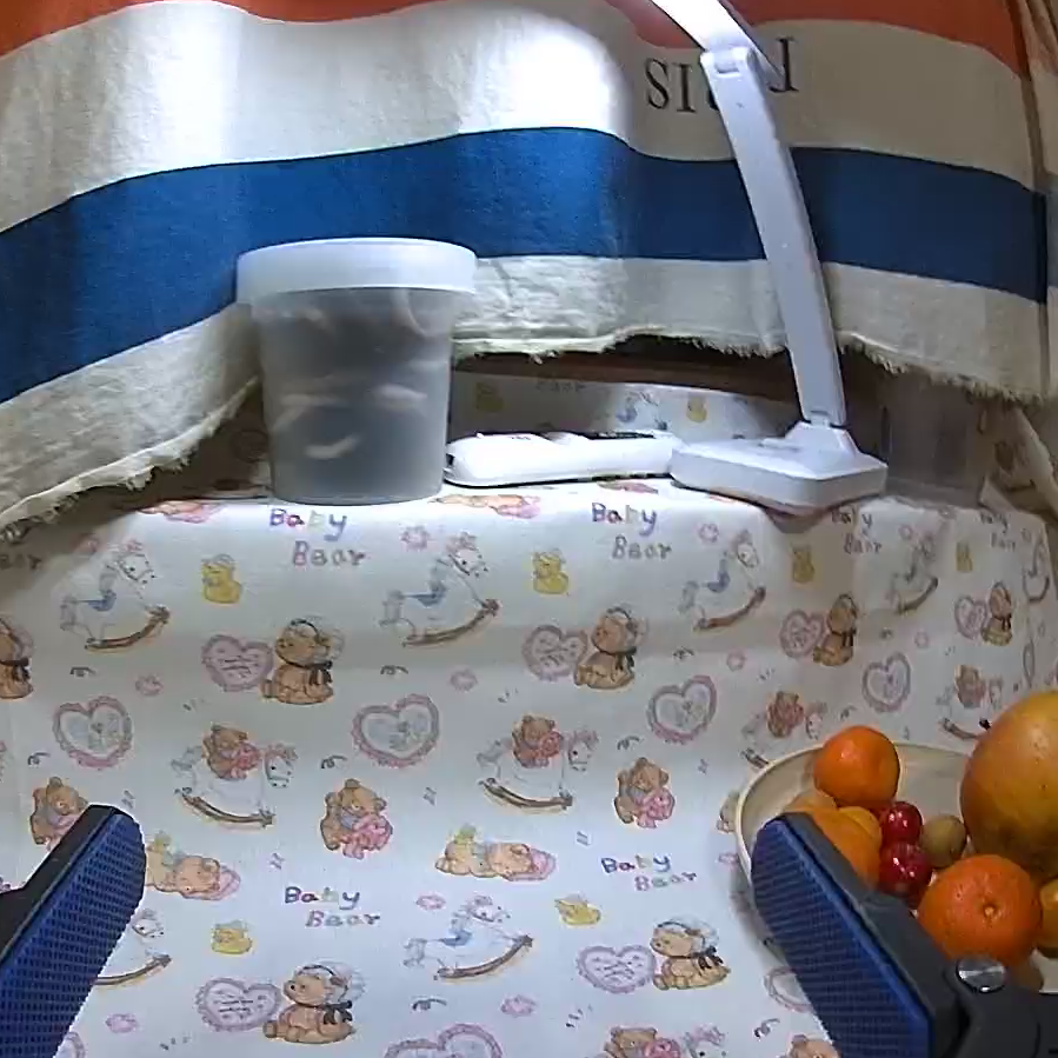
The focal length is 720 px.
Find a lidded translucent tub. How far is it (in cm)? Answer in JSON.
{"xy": [356, 372], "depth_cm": 27.4}
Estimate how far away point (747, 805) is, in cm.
28.5
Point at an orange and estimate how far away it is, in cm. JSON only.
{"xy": [979, 907], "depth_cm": 17.8}
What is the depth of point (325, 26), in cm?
27.1
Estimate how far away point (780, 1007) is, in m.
0.199
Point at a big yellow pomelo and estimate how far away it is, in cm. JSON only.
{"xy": [1024, 784], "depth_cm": 20.6}
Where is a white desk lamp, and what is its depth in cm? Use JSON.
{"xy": [783, 466], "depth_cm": 30.4}
